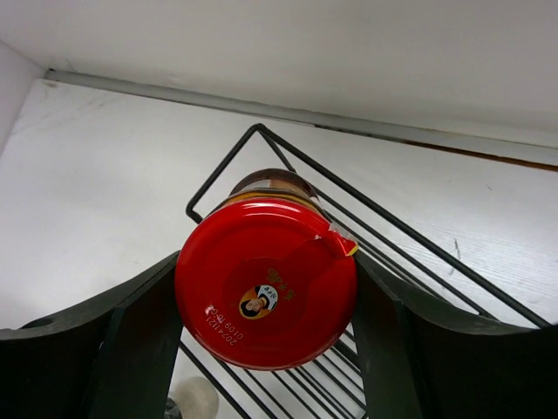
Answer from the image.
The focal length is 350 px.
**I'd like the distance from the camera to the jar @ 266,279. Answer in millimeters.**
111 mm

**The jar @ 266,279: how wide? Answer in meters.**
0.059 m

